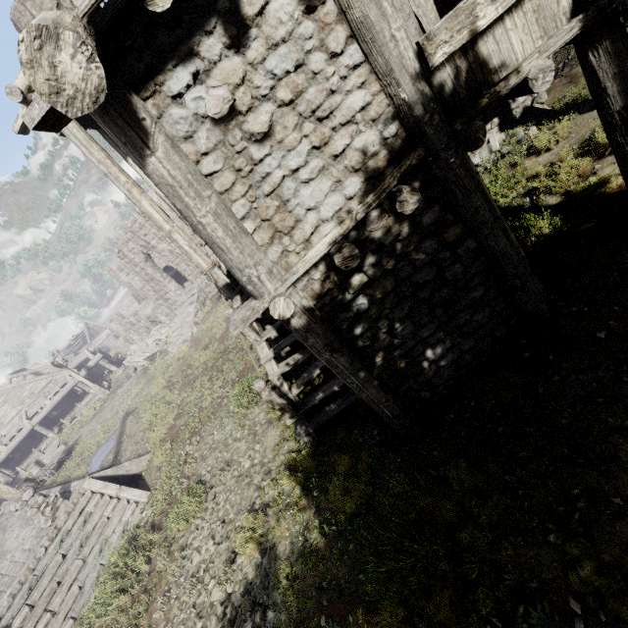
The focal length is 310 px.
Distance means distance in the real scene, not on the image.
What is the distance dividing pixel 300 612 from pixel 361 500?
1.81m

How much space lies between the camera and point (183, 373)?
18.3m

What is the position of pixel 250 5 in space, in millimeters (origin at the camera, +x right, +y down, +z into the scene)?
(-608, -2964, 3016)

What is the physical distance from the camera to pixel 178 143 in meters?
3.37

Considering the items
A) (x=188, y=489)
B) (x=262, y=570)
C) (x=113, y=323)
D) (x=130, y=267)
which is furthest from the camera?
(x=113, y=323)

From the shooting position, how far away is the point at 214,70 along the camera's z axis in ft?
10.4

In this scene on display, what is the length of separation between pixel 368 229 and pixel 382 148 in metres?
0.91

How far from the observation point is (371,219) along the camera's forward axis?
153 inches

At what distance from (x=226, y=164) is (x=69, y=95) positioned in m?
1.40

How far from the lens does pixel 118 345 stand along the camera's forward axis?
40.5 metres

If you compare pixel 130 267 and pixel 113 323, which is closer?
pixel 130 267

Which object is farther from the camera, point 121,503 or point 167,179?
point 121,503

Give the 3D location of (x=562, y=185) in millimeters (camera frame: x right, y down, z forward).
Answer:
(4725, -2433, 5965)

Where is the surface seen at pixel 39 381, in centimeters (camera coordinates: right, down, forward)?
(-2405, 589, 2753)

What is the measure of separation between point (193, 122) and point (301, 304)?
2.34 metres

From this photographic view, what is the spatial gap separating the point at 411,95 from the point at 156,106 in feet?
8.77

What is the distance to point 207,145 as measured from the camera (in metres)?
3.42

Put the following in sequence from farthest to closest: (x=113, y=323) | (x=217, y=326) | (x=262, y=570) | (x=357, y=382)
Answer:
(x=113, y=323), (x=217, y=326), (x=262, y=570), (x=357, y=382)

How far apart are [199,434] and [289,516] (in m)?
6.01

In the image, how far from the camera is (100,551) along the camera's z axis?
941cm

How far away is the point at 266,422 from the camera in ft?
29.6

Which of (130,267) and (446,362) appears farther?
(130,267)

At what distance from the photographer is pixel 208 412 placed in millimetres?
11695
